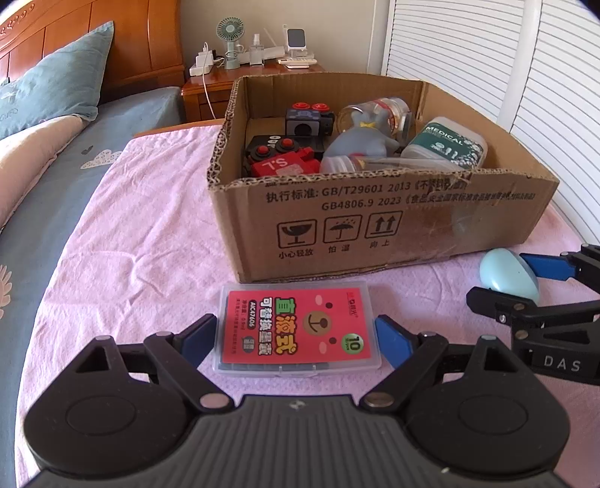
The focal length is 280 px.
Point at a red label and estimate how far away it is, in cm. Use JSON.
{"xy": [296, 330], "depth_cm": 13.8}
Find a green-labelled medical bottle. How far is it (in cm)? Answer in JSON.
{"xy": [446, 144], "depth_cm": 19.1}
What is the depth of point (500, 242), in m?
0.181
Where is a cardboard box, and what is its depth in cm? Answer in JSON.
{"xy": [375, 225], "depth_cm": 14.7}
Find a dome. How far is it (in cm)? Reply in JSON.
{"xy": [508, 276], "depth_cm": 15.4}
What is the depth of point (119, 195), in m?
0.239
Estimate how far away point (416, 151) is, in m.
0.188
